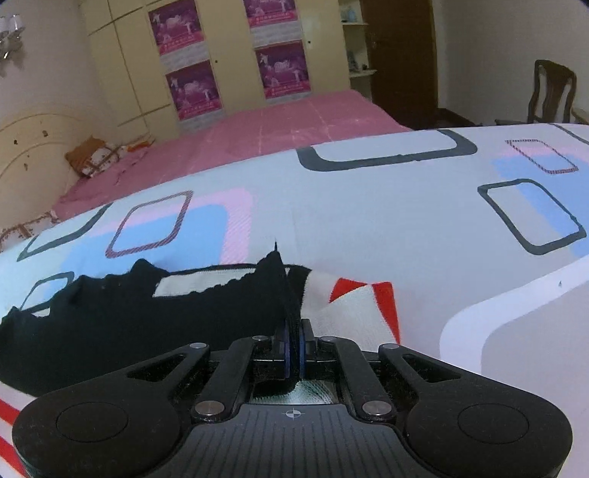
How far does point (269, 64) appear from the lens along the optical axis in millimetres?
1894

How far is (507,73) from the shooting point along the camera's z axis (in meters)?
1.435

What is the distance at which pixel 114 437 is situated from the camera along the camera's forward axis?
3.8 centimetres

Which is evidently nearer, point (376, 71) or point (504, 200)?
point (504, 200)

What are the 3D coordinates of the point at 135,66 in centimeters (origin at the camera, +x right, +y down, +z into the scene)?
(-124.4, -139.7, 169.3)

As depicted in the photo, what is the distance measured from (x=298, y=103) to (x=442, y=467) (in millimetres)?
1877

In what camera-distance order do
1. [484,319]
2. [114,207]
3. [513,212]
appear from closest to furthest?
[484,319] → [513,212] → [114,207]

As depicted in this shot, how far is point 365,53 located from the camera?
2.174 m

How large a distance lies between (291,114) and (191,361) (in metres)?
1.564

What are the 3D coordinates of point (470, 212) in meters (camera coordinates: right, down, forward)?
(0.160, -0.027, 0.225)

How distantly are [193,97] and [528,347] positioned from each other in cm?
239.4

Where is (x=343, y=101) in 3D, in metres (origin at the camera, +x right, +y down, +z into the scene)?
(0.288, -0.831, 1.552)

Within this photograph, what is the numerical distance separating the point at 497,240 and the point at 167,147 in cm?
175.8

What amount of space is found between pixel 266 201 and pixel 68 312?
24.0 centimetres

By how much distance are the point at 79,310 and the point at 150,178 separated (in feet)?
3.724

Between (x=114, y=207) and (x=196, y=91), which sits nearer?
(x=114, y=207)

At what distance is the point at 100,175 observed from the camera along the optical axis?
1.414 m

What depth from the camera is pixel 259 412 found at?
0.054m

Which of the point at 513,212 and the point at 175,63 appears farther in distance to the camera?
the point at 175,63

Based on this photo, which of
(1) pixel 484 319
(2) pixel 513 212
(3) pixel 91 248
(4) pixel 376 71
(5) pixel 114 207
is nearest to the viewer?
(1) pixel 484 319

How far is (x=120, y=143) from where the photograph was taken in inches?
78.85

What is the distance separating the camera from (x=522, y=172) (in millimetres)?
261

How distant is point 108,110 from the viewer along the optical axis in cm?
181.8
